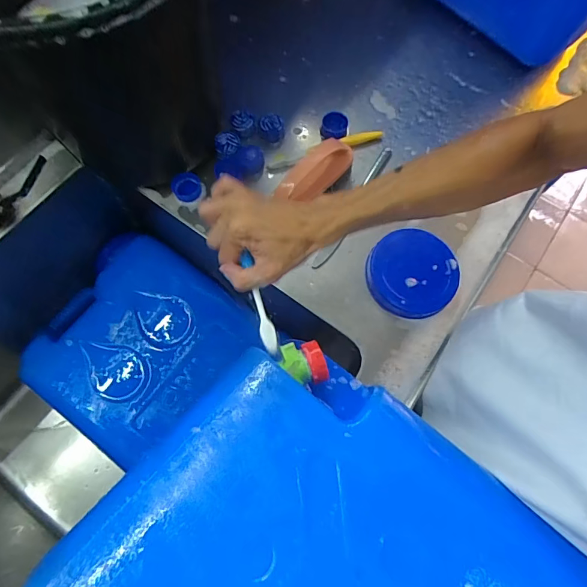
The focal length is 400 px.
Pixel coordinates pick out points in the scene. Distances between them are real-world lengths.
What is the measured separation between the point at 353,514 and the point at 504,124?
0.348 m

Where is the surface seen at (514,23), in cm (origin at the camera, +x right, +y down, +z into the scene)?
(36.7, -44.9, 66.4)

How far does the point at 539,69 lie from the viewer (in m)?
0.670

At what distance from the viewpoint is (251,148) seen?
1.896 feet

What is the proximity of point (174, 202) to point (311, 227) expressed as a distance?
0.908ft

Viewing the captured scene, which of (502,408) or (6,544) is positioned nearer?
(502,408)

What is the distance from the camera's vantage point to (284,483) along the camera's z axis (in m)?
0.301

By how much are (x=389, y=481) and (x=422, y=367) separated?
22.5 centimetres

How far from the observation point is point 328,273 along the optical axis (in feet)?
1.783

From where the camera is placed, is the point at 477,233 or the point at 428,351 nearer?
the point at 428,351

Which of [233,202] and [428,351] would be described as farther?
[428,351]

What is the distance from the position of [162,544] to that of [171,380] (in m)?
0.337

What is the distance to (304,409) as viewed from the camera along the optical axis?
328 millimetres

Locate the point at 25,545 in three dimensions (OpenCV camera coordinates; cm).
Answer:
(-41.1, 38.7, 61.2)

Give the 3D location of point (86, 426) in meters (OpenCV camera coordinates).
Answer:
(-0.317, 0.203, 0.610)

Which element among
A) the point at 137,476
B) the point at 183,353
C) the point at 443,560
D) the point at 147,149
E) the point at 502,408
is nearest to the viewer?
the point at 443,560

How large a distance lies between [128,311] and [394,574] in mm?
536

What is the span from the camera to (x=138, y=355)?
2.064ft

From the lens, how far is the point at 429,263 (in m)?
0.527

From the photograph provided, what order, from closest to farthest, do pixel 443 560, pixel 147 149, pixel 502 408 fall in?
1. pixel 443 560
2. pixel 502 408
3. pixel 147 149

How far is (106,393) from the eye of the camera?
1.998ft

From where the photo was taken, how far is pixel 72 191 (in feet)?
2.078

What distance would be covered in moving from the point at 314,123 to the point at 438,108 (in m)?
0.201
